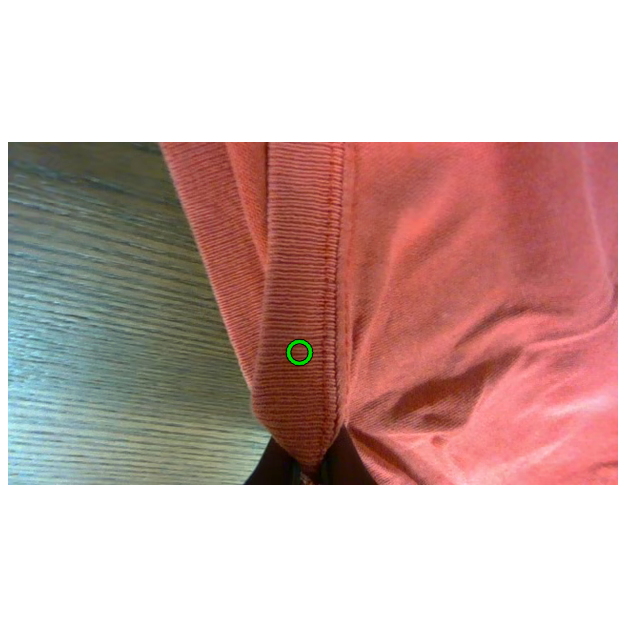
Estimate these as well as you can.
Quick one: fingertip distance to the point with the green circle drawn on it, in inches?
Approximately 1.1in.
